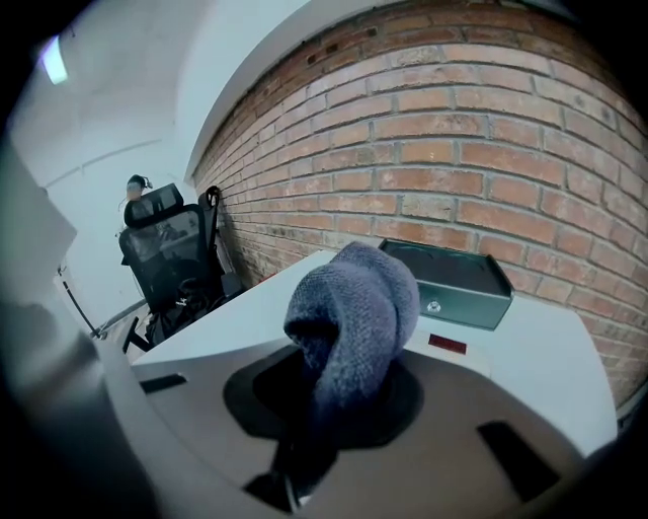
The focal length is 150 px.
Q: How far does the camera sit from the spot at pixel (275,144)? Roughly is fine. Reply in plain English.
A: About 482 mm.
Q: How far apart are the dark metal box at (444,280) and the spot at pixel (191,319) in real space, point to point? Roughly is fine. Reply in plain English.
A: I'd say 1044 mm.
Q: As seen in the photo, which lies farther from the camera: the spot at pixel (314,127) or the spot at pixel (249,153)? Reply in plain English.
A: The spot at pixel (249,153) is the farther one.
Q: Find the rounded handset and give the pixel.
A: No rounded handset in view, so I can't say.
